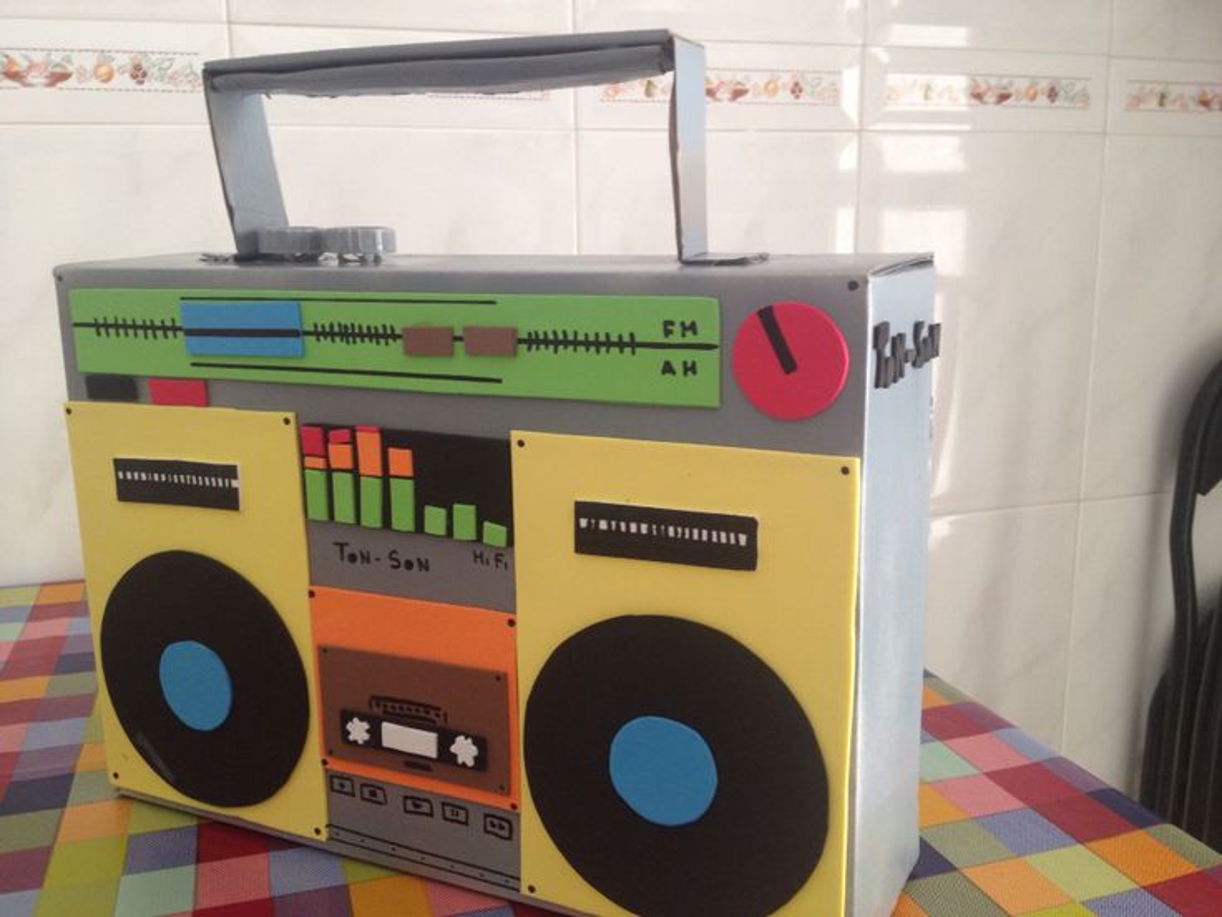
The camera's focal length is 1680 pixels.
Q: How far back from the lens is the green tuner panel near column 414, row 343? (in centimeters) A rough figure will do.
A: 86 centimeters
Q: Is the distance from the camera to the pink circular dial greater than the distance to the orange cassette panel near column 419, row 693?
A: No
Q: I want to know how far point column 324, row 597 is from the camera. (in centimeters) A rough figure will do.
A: 91 centimeters
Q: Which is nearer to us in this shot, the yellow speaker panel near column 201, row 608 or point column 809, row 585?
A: Point column 809, row 585
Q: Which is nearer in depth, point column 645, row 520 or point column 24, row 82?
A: Point column 645, row 520
